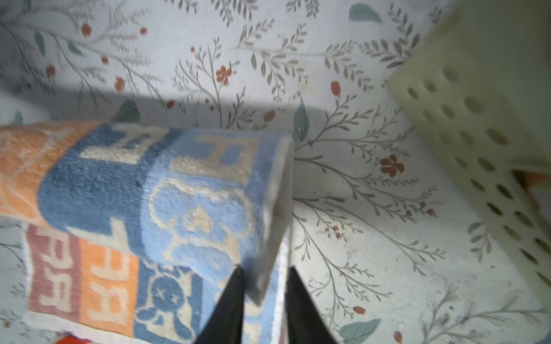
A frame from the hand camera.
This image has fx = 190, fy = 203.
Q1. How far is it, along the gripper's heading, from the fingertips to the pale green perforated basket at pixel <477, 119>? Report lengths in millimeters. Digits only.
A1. 16

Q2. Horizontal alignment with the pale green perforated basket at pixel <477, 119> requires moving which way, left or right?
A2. right

